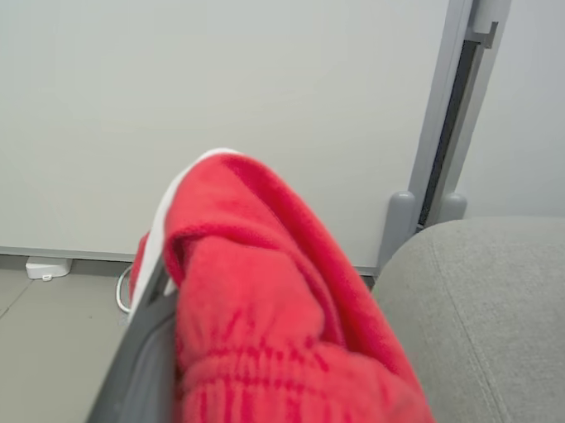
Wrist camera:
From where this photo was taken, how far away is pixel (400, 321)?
40 cm.
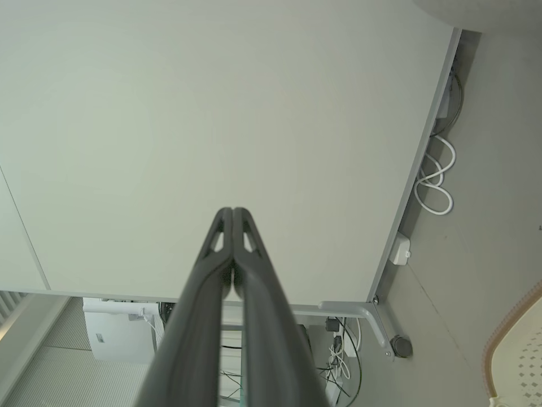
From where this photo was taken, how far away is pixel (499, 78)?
62 cm.
